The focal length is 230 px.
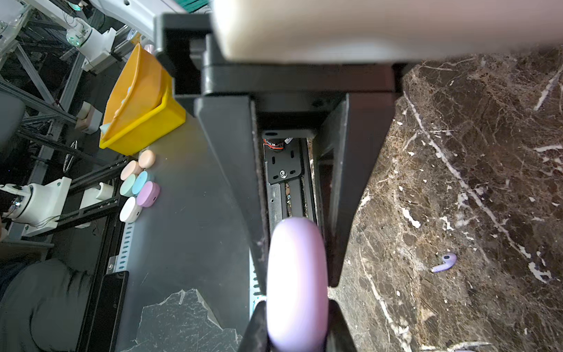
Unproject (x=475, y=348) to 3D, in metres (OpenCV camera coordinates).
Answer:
(0.218, 0.181, 0.247)

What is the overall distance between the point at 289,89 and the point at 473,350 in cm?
34.1

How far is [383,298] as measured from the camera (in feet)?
0.998

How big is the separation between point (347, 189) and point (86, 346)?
71.2 centimetres

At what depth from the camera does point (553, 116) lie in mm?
285

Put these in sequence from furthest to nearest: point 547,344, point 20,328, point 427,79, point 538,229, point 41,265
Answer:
point 41,265 → point 20,328 → point 427,79 → point 538,229 → point 547,344

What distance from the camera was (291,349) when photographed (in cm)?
6.9

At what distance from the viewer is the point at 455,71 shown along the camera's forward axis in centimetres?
36.3

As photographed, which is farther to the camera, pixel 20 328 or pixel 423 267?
pixel 20 328

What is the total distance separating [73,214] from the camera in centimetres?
71.8

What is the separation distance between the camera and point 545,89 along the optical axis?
0.299m

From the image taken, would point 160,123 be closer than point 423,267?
No

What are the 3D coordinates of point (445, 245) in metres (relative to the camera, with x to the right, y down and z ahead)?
(0.215, 0.085, 0.292)

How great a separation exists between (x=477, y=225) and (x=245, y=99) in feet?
1.114

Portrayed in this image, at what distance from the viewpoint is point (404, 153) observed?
0.356 meters

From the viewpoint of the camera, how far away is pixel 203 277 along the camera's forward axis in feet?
1.471

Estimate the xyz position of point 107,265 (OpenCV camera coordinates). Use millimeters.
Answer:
(-429, 206, 596)

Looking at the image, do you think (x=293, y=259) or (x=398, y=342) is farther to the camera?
(x=398, y=342)

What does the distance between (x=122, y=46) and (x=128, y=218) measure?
76.1 centimetres

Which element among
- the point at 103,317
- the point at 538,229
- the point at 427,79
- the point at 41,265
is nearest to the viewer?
the point at 538,229

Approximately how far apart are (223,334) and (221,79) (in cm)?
42.0

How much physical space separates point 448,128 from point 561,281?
20.8 centimetres

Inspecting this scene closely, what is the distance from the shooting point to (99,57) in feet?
3.440
